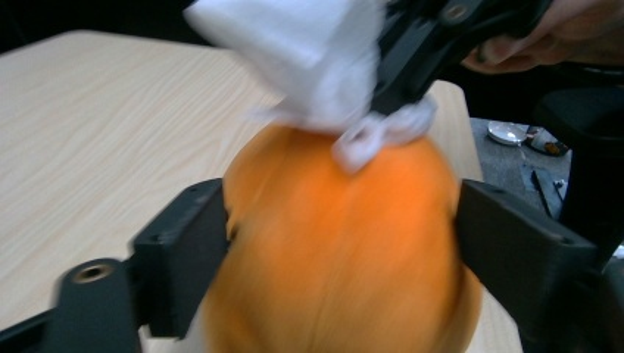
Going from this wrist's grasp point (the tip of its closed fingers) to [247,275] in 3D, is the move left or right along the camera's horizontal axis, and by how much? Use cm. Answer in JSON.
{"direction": "left", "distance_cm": 2.7}

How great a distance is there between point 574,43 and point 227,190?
197 millimetres

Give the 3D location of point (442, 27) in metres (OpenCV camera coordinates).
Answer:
(0.043, -0.049, 0.105)

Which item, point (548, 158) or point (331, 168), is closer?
point (331, 168)

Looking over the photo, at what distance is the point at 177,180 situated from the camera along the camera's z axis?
0.253m

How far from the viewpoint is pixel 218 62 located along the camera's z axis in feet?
1.416

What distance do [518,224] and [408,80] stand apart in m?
0.058

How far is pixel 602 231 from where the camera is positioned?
1.196 ft

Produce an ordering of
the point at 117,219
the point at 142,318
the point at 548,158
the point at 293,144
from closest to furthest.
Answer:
the point at 142,318, the point at 293,144, the point at 117,219, the point at 548,158

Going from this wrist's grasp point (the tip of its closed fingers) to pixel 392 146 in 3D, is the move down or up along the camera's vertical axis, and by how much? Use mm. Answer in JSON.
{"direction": "up", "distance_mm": 18}

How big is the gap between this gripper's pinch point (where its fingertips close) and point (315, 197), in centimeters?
1.3

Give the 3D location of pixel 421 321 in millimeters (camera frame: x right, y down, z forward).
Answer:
(28, 36, 80)

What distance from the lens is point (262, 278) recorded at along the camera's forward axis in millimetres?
83

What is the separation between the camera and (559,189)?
128.5 cm

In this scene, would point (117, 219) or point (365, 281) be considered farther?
point (117, 219)

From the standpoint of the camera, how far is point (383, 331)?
7.7 cm

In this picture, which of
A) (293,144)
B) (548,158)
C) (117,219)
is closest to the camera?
(293,144)

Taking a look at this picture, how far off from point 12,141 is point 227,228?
1.015ft

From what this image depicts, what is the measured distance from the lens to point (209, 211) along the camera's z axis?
8.1 cm

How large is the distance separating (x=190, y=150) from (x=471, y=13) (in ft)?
0.794

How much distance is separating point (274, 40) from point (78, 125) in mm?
310

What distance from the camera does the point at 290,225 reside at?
9.4 centimetres

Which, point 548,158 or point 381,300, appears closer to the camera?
point 381,300

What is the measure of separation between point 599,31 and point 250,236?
19.9 centimetres

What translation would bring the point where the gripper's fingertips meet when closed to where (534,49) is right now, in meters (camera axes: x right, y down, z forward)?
(0.109, -0.075, 0.055)

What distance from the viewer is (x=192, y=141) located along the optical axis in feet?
0.962

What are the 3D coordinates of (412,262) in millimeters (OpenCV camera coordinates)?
(26, 22, 82)
